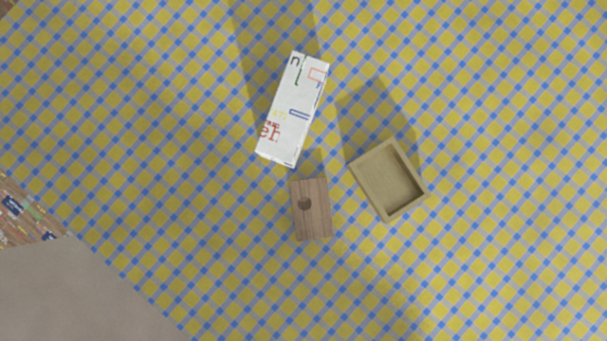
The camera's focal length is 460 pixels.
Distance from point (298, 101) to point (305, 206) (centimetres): 12.4
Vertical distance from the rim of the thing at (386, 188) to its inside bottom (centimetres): 2.5
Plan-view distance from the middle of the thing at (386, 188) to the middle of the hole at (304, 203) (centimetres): 9.4
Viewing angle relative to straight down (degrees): 2
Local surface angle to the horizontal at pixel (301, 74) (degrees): 0
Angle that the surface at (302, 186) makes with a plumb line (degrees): 90
